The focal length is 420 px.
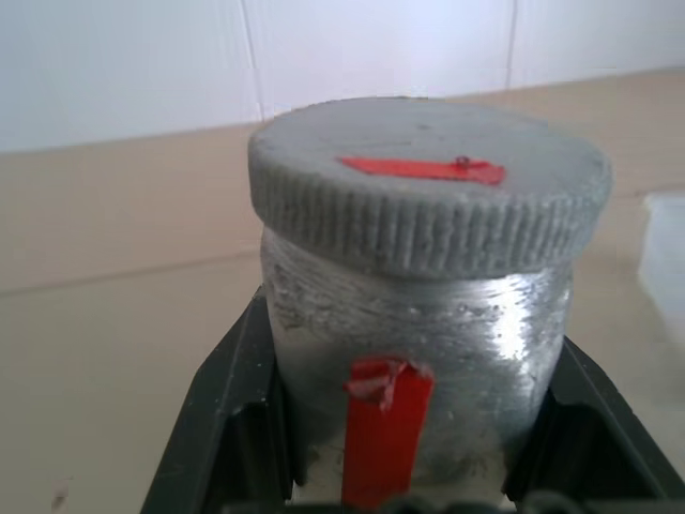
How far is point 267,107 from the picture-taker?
1.860 feet

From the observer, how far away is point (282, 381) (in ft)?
0.210

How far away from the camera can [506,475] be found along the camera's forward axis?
0.066m

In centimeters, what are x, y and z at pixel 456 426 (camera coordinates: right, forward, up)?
(1.6, 5.7, -2.3)

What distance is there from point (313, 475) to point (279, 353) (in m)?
0.022

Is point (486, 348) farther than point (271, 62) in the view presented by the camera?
No

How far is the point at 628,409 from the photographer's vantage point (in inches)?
2.39

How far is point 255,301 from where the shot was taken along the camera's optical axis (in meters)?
0.079

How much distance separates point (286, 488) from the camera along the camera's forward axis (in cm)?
6.8

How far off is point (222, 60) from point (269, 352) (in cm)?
55.6

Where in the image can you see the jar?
(417, 333)

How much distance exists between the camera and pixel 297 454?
6.8 cm

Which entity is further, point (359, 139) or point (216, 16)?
point (216, 16)

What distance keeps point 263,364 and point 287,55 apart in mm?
559

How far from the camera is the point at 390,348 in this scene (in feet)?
0.175

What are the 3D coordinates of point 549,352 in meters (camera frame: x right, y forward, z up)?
(0.029, 0.059, -0.013)

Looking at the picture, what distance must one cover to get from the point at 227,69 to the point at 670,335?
53.7cm
